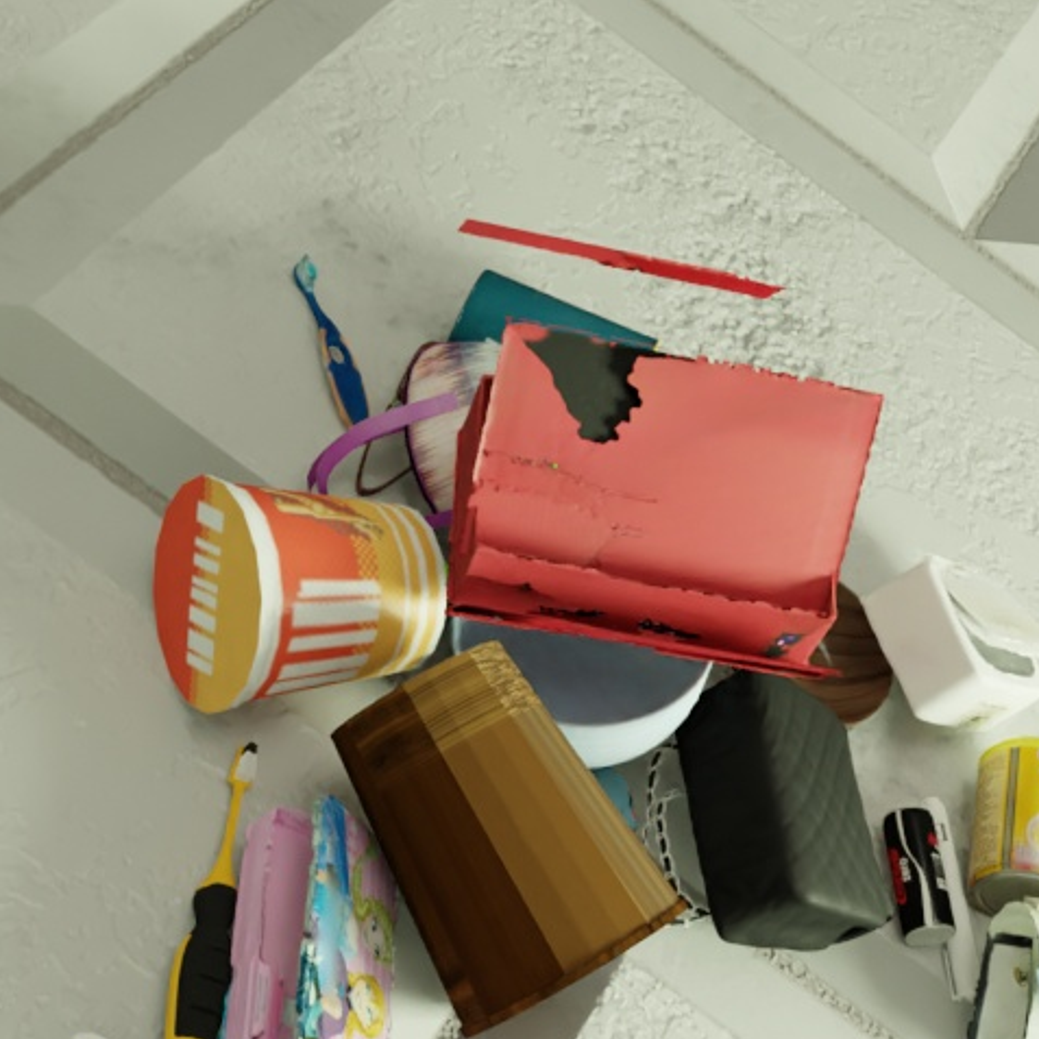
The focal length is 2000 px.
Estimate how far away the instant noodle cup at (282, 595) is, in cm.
108.4
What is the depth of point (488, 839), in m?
0.961
